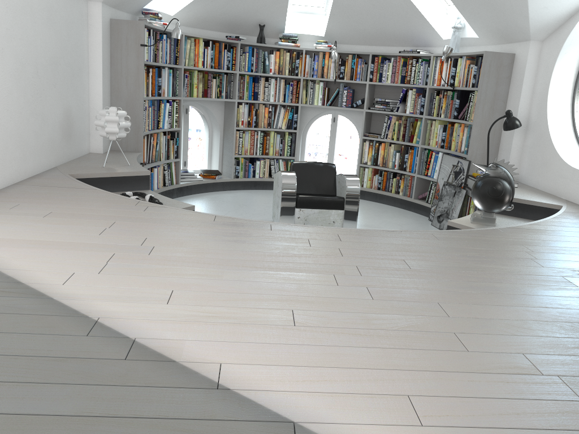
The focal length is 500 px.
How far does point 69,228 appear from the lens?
8.80 ft

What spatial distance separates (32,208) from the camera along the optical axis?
299cm

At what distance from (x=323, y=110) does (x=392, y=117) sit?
115 centimetres

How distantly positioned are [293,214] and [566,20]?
3.21m

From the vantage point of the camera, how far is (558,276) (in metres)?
2.53

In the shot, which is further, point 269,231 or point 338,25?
point 338,25

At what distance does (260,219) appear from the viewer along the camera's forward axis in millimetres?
5772

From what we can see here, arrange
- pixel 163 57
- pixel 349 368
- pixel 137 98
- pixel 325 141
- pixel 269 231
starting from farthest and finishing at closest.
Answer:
pixel 325 141
pixel 163 57
pixel 137 98
pixel 269 231
pixel 349 368

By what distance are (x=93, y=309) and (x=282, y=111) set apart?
572 cm

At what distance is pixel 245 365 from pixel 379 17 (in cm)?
599

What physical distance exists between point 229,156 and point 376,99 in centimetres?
222

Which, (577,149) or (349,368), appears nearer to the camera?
(349,368)

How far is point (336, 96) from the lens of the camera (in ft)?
23.8

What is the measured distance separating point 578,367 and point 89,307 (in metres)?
1.69

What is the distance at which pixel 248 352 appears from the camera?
62.4 inches

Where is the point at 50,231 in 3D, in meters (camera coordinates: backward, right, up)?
(-2.60, -1.24, -0.15)

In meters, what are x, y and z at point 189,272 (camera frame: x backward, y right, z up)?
(-2.20, -0.44, -0.31)

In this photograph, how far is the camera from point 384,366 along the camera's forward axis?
1.57 metres

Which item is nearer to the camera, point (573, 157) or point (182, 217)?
point (182, 217)

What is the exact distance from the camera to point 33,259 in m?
2.21

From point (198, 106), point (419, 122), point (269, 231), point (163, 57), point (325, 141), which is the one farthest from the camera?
point (325, 141)

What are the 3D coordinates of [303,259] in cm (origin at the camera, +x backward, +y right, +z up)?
(-248, 7, -28)

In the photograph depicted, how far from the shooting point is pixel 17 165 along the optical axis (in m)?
3.61
